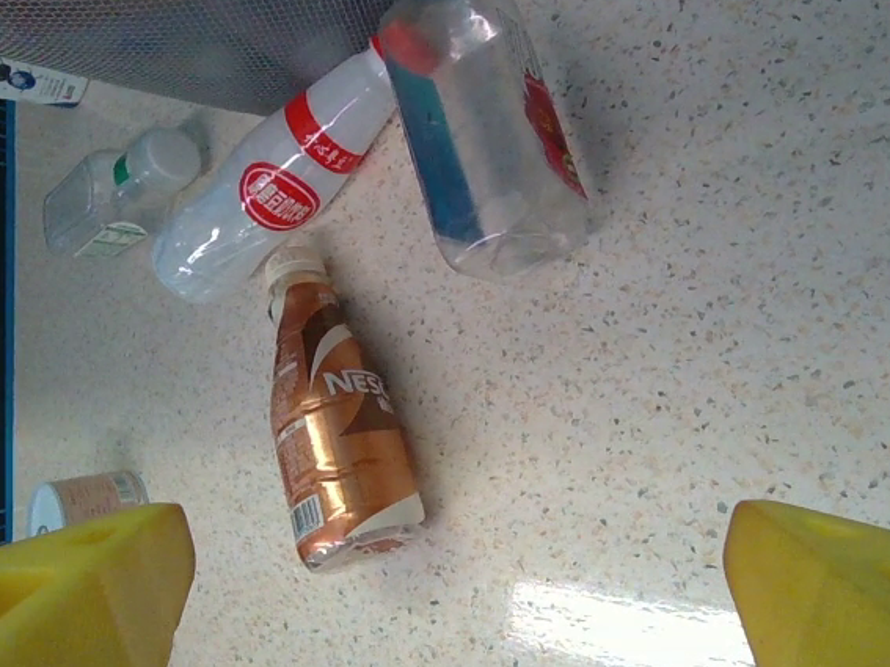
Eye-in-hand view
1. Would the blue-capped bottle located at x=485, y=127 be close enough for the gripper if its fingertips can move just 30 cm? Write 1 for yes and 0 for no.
1
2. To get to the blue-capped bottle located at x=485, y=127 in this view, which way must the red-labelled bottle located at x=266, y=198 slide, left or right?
right
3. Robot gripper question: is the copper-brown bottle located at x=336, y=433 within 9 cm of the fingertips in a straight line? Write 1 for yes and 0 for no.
0
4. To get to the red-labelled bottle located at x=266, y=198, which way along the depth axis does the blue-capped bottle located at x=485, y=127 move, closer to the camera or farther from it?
farther
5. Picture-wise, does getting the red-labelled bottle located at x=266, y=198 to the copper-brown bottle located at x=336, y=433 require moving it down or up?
down
